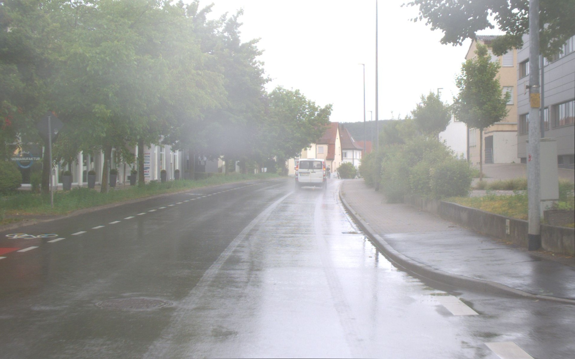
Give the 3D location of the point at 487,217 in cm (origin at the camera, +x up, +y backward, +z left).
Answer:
(-79, -1962, -386)

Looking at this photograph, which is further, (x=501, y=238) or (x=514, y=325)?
(x=501, y=238)

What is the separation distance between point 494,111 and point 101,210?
597 inches

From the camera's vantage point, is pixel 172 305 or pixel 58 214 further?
pixel 58 214

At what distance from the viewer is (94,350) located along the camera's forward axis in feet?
27.5

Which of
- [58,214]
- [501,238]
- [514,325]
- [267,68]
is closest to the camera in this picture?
[514,325]

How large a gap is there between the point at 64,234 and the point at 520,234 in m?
9.24

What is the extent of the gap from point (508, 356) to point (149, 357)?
2.90m

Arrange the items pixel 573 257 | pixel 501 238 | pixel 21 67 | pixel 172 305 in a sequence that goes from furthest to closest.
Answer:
pixel 21 67
pixel 501 238
pixel 573 257
pixel 172 305

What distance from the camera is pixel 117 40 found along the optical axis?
33.4 meters

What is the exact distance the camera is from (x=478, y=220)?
20.9 metres

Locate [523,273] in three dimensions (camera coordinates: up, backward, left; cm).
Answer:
(-121, -1284, -298)

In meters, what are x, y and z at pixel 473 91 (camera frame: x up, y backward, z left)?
(3.10, -38.00, -6.96)

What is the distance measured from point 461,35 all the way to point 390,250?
13.2 ft

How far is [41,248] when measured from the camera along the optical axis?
17557 mm

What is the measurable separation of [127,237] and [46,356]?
35.1 m

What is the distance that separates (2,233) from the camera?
20595 mm

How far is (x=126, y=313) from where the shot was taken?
10.3m

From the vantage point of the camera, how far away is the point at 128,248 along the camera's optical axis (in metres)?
42.6

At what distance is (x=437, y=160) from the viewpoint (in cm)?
2842

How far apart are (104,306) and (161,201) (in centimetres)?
2711

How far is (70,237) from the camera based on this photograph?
19921 millimetres

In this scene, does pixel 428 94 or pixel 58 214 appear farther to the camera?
pixel 428 94
